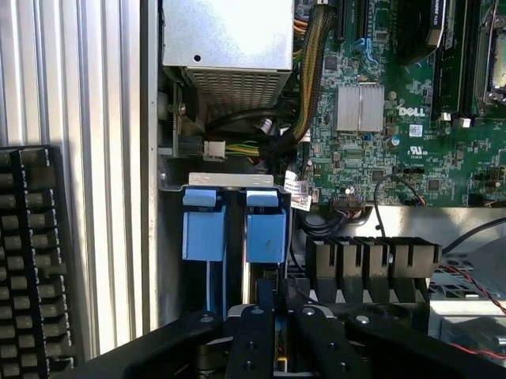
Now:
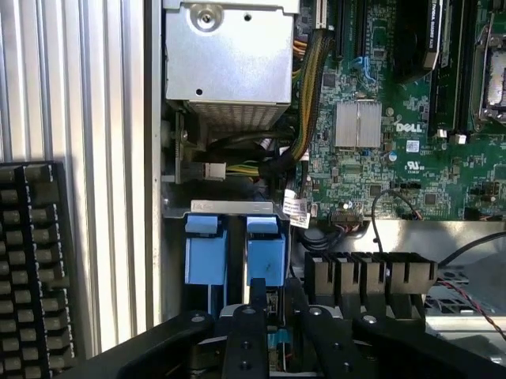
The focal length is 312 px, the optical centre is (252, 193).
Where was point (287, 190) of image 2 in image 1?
[288, 172]
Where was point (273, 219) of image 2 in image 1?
[274, 192]
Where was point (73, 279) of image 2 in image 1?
[71, 267]
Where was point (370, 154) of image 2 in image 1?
[372, 138]
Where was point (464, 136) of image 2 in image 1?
[468, 120]
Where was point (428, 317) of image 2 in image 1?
[432, 302]
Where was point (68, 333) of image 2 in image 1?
[65, 321]
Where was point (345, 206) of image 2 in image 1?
[347, 191]
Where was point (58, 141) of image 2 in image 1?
[55, 125]
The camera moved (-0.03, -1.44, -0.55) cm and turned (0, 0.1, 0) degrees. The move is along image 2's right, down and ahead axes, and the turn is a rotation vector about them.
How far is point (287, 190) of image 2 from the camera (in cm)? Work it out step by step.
In image 1: (288, 172)
Lens distortion: small
Without the rotation = (288, 172) rotated by (0, -0.1, 0) degrees = (287, 172)
Disparity in y = 172 − 190 = -18 px
Pixels from centre = 172 − 193 = -21 px
Depth = (focal length × move down − pixels from centre × move ahead) / disparity = (312 × (-1.44) − (-21) × (-0.55)) / (-18) = (-449.28 − 11.55) / (-18) = -460.83 / (-18) = 25.6 cm
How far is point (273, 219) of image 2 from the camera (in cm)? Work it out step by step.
In image 1: (274, 192)
Lens distortion: small
Without the rotation = (274, 192) rotated by (0, -0.1, 0) degrees = (273, 192)
Disparity in y = 192 − 219 = -27 px
Pixels from centre = 192 − 193 = -1 px
Depth = (focal length × move down − pixels from centre × move ahead) / disparity = (312 × (-1.44) − (-1) × (-0.55)) / (-27) = (-449.28 − 0.55) / (-27) = -449.83 / (-27) = 16.7 cm
